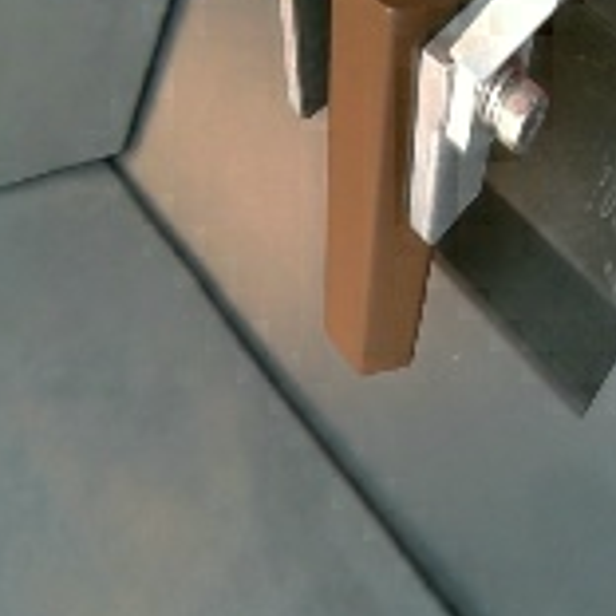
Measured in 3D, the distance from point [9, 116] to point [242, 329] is 0.183 m.
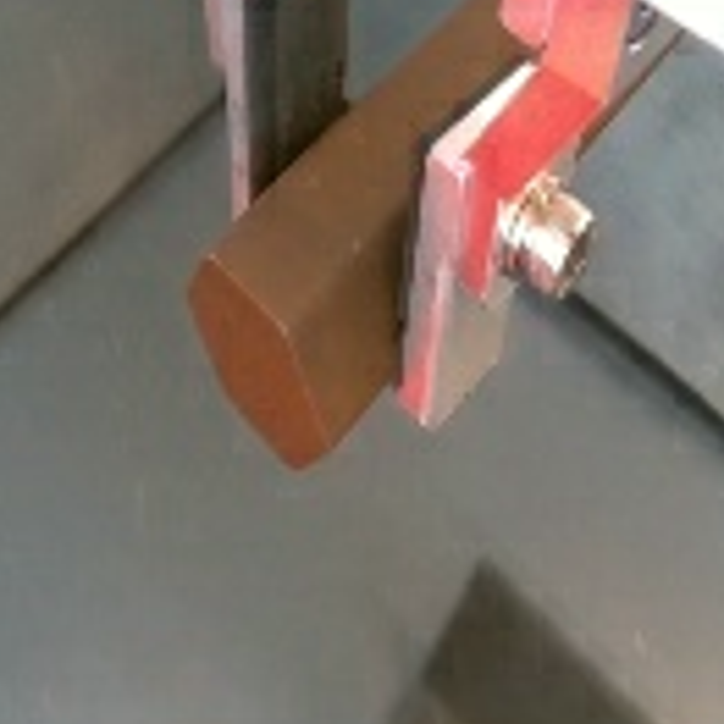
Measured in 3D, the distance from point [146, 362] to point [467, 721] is 0.168 m.
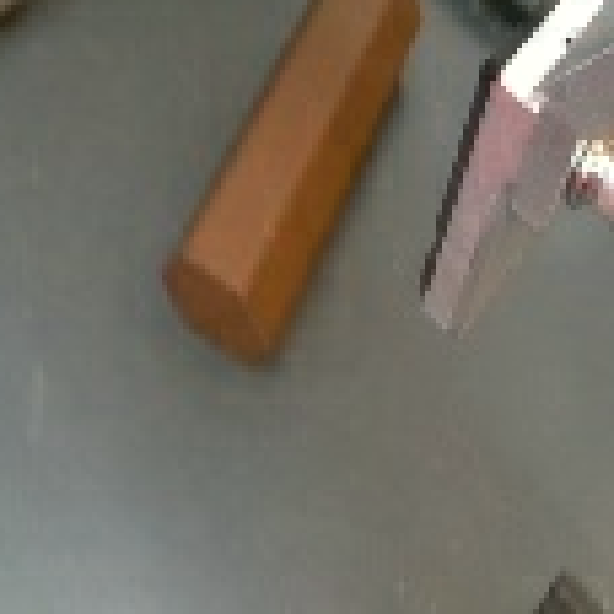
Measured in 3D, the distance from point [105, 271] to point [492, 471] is 0.112 m.
